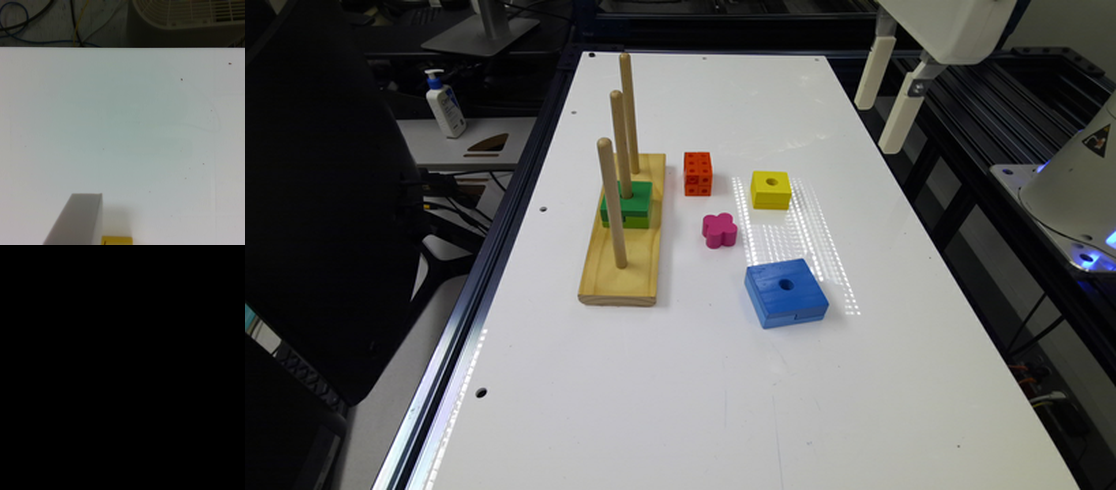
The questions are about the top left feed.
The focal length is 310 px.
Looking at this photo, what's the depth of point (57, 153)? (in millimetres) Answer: It's about 294 millimetres away.
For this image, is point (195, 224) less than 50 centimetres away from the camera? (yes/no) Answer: Yes
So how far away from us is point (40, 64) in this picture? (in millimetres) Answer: Depth: 293 millimetres.
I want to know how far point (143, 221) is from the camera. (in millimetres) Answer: Point (143, 221) sits about 296 millimetres away.
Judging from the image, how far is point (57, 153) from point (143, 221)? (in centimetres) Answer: I'd say 10.3 centimetres.
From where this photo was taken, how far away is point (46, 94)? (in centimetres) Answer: Looks like 29.4 centimetres.
